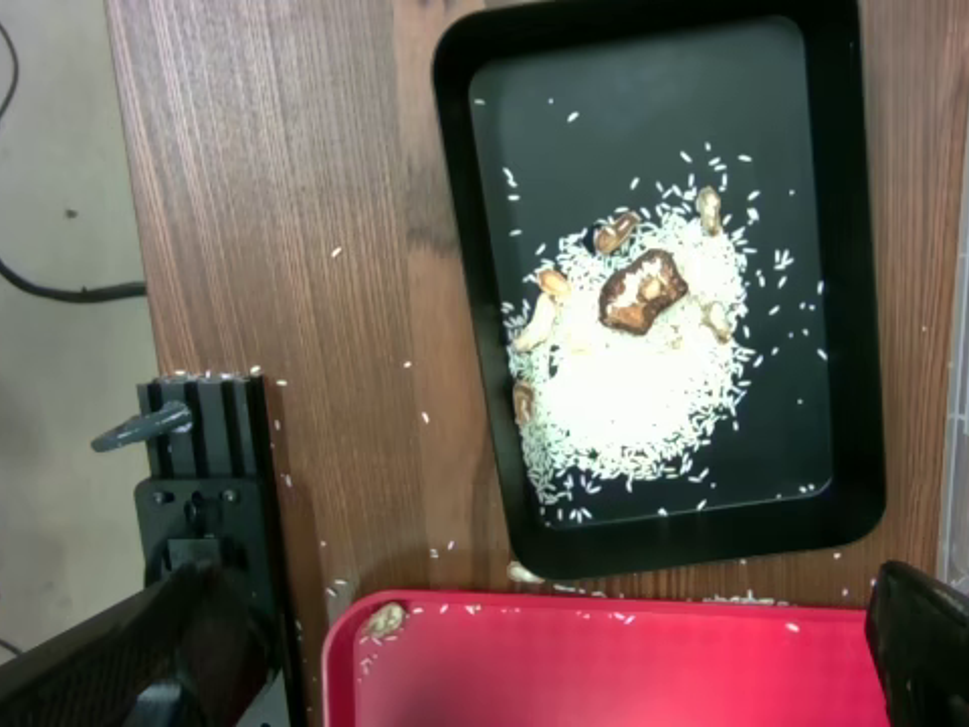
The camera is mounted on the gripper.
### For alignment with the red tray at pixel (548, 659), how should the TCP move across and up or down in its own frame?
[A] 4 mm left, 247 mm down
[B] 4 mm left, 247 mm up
A

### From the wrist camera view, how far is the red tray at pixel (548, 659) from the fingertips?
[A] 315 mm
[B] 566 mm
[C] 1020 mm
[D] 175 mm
A

